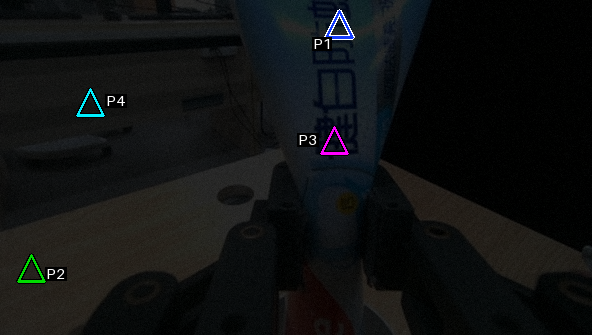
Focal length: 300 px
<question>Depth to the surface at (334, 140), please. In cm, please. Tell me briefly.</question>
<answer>8.0cm or so.</answer>
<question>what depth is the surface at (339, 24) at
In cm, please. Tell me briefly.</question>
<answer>Looks like 7.5cm.</answer>
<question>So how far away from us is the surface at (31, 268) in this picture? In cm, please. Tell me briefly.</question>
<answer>I'd say 29.1cm.</answer>
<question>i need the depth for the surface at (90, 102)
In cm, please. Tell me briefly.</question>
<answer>The camera is 124.7cm from the surface at (90, 102).</answer>
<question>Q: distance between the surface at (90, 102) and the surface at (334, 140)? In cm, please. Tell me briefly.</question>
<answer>Straight line: 147.5cm.</answer>
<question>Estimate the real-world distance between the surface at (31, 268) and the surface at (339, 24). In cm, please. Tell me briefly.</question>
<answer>I'd say 36.8cm.</answer>
